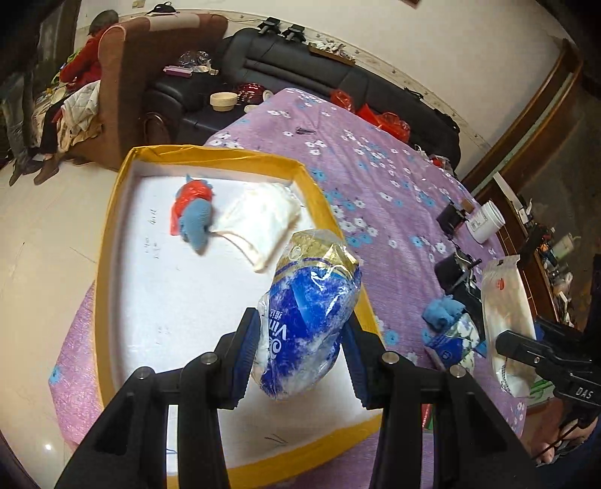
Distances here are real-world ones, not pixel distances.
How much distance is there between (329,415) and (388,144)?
2.229 ft

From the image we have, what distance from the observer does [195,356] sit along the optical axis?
0.524ft

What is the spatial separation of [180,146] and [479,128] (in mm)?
2154

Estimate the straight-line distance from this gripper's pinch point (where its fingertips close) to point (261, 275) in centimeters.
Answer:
10.5

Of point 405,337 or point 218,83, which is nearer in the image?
point 405,337

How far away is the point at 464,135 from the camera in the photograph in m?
1.37

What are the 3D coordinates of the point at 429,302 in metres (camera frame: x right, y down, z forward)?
(0.203, 0.077, 0.315)

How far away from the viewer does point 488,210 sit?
1.557ft

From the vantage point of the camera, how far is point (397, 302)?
0.29 meters

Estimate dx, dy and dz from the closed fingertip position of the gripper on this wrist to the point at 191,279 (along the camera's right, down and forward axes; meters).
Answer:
(-0.098, -0.011, 0.062)

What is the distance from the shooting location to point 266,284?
0.23 metres

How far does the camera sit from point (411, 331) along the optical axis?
27.1cm

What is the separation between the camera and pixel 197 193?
204mm

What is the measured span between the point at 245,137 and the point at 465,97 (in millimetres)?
1878

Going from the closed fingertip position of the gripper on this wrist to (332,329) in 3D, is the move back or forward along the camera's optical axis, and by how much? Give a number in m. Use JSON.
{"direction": "back", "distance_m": 0.035}

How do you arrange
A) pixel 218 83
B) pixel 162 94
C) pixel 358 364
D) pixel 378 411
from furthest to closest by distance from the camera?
pixel 218 83
pixel 162 94
pixel 378 411
pixel 358 364

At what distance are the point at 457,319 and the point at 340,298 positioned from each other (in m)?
0.26

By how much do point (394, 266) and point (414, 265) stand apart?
5.0 cm

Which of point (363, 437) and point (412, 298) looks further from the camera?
point (412, 298)

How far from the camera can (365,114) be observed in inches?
43.06

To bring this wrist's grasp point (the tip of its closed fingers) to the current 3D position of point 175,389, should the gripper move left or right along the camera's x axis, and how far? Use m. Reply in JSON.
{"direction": "left", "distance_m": 0.043}

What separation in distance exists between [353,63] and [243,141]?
52.31 inches

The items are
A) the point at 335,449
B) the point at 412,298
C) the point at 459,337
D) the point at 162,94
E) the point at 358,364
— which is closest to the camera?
the point at 358,364

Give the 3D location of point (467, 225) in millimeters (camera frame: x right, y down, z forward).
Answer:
(490, -80, 544)

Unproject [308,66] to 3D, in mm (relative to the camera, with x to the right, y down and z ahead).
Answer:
(55, -1148, 1086)

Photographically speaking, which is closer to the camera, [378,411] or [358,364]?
[358,364]

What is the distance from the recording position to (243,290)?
0.21 metres
